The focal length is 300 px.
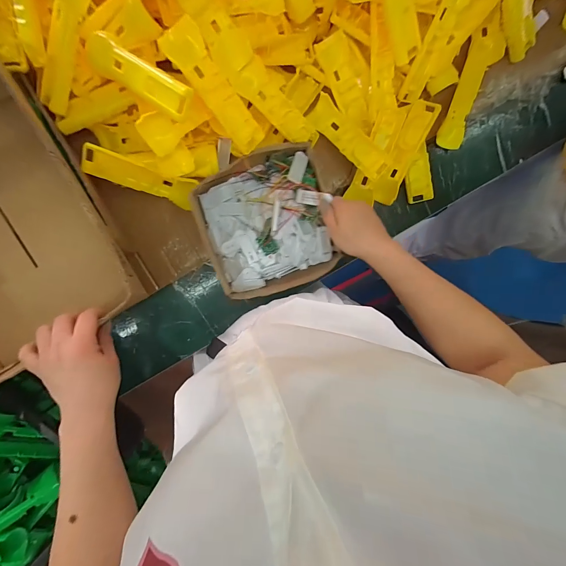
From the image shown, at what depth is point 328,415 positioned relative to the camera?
7.54 inches

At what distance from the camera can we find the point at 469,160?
0.554 meters

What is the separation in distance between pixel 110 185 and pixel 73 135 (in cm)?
9.1

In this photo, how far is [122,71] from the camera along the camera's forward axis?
0.392m

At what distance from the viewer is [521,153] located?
555 mm

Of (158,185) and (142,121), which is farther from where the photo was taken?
(158,185)

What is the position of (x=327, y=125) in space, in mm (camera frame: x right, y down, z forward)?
(74, -263, 503)

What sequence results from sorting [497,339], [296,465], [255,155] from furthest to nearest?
[255,155], [497,339], [296,465]

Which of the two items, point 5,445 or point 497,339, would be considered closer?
point 497,339

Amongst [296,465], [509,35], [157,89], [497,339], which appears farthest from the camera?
[509,35]

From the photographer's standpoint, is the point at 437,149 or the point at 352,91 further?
the point at 437,149

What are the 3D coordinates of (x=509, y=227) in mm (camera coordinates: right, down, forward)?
(529, -130, 704)

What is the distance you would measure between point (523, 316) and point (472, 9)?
4.621 ft

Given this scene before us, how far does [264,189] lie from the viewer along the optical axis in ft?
1.605

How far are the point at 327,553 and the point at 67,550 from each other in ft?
0.987

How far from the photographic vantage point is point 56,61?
40.8cm

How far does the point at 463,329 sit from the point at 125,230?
1.665ft

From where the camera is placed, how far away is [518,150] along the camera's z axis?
0.555 m

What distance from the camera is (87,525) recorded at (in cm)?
29.8

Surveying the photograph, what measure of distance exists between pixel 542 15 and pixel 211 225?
686 mm

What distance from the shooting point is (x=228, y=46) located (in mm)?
403

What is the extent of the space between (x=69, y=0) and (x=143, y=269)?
0.361 m

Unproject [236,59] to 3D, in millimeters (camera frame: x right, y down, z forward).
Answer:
(-64, -306, 413)
